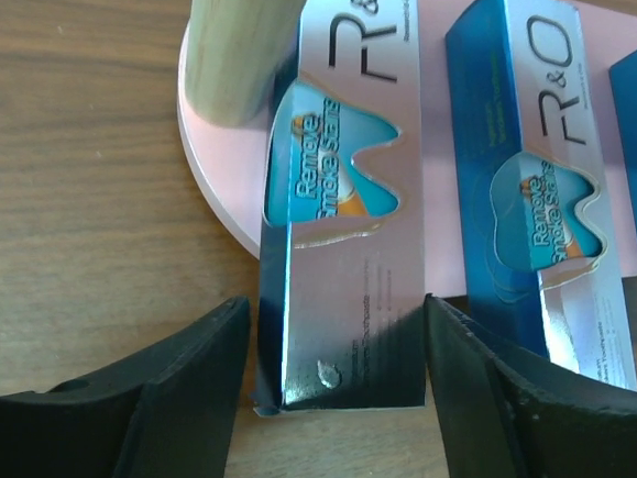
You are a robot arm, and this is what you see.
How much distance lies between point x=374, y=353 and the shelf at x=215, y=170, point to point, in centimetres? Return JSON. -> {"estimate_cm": 9.0}
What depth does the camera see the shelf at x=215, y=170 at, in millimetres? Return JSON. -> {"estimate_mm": 167}
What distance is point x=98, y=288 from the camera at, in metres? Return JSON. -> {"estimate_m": 0.171}
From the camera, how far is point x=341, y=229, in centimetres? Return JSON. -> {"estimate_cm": 13.6}
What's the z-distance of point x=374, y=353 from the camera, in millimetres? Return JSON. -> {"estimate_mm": 130}
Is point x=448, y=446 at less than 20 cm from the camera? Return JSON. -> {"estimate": true}
